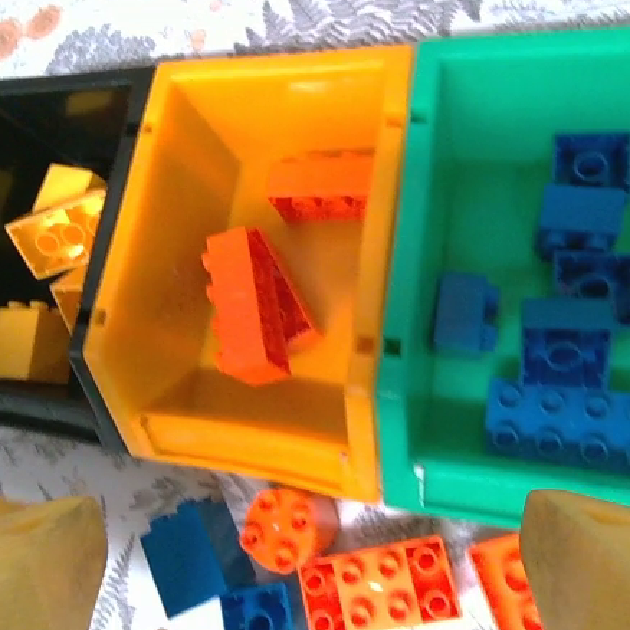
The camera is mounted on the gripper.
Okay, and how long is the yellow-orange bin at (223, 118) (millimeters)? 180 millimeters
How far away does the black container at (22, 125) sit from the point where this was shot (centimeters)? 31.9 centimeters
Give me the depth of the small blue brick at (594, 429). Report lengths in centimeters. 21.6 centimeters
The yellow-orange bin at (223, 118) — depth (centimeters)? 27.6 centimeters
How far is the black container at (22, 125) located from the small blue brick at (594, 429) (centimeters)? 33.0 centimeters
